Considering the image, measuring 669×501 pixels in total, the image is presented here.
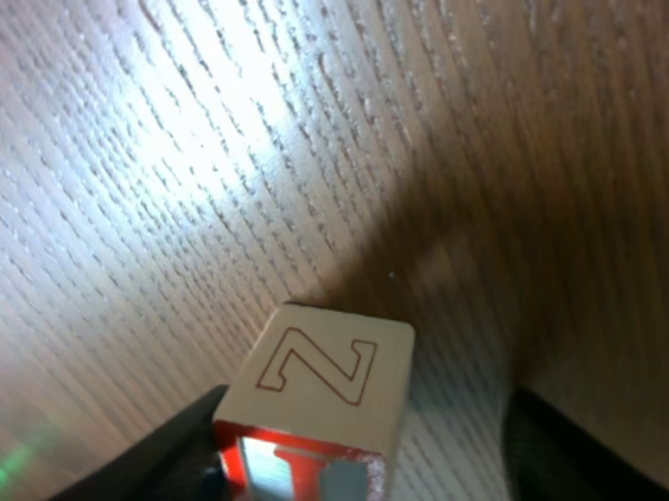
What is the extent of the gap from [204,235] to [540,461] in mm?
76

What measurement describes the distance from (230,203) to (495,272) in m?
0.052

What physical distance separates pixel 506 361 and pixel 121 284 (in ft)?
0.294

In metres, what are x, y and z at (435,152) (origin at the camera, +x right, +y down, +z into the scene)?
(0.016, -0.016, 0.072)

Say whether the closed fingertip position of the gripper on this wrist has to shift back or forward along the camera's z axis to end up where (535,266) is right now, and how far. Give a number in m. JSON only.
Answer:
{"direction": "back", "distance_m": 0.017}

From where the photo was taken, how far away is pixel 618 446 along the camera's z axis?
3.77 inches

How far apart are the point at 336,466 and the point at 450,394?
0.038 m

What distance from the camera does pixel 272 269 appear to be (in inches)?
3.76

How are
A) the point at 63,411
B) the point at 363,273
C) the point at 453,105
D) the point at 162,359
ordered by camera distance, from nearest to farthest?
the point at 453,105
the point at 363,273
the point at 162,359
the point at 63,411

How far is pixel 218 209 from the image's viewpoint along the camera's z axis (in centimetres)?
9.1

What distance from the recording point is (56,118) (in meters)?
0.090

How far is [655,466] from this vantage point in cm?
9.6

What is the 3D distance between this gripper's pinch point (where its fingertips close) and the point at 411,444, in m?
0.029

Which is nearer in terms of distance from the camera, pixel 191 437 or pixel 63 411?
pixel 191 437

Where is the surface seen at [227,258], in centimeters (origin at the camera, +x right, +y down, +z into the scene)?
(-2.2, 0.2, 9.7)

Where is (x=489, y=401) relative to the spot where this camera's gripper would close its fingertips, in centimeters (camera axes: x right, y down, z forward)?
(2.9, 0.0, 0.4)

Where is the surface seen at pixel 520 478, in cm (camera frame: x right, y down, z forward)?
(3.5, 4.3, 8.3)

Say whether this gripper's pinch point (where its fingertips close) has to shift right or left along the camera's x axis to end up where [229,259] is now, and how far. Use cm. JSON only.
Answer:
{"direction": "left", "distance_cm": 2.8}

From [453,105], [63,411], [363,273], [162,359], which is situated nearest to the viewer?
[453,105]

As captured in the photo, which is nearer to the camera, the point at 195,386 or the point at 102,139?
the point at 102,139

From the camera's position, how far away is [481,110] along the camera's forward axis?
6.7 cm

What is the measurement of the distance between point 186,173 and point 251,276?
0.025m

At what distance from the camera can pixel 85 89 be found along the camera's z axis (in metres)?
0.084

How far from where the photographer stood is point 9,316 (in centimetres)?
13.2

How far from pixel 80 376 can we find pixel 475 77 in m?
0.137

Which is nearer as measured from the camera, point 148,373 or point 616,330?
point 616,330

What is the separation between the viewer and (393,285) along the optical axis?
0.089m
